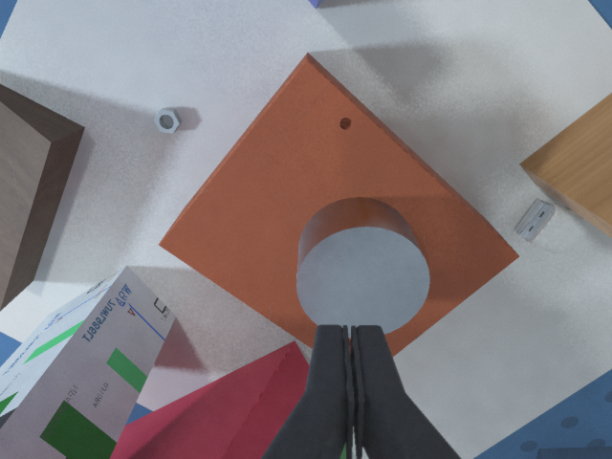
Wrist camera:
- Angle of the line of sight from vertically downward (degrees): 26°
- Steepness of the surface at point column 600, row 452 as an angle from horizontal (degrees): 90°
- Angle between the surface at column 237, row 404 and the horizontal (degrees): 68°
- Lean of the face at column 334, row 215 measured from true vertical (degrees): 0°
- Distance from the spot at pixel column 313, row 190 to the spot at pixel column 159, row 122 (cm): 7.7 centimetres
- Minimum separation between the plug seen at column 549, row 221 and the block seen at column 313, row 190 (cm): 1.4 centimetres
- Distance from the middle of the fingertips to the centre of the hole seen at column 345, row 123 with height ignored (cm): 4.3 centimetres
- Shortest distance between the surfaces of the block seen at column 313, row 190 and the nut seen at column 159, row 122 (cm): 2.4 centimetres
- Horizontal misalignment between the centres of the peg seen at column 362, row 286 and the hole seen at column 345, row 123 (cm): 5.2 centimetres
